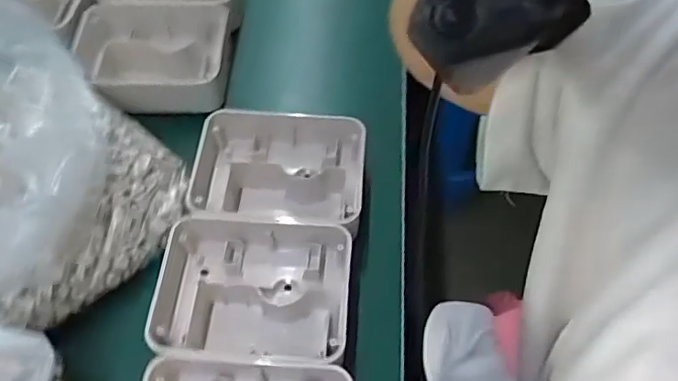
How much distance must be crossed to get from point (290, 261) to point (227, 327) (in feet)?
0.213

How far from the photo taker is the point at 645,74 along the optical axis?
246 mm

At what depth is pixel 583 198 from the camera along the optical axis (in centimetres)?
28.2

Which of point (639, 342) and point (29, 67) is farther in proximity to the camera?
point (29, 67)

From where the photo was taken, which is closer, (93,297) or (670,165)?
(670,165)

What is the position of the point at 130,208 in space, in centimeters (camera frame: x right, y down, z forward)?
(-14.8, 1.3, 39.0)

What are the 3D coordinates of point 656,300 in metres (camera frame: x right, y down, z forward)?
(0.143, 0.050, 0.247)

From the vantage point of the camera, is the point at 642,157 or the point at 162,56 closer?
the point at 642,157

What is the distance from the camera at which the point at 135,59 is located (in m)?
0.485

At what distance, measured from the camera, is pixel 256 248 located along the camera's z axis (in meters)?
0.414

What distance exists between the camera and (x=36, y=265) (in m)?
0.328

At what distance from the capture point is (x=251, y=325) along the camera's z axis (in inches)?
15.29

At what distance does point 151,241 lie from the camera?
397 mm

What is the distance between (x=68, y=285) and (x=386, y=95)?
1.238 ft

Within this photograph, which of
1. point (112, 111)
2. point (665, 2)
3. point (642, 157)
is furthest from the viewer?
point (112, 111)

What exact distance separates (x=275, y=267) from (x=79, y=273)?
0.432 feet

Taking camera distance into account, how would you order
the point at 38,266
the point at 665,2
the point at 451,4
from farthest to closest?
1. the point at 38,266
2. the point at 665,2
3. the point at 451,4

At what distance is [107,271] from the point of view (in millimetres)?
375

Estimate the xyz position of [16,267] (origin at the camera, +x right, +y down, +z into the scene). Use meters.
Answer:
(-0.189, 0.045, 0.321)

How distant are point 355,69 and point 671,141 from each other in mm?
409

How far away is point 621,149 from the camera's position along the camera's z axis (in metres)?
0.261

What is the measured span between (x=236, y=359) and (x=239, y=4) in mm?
403

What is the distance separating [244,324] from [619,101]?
0.901 feet
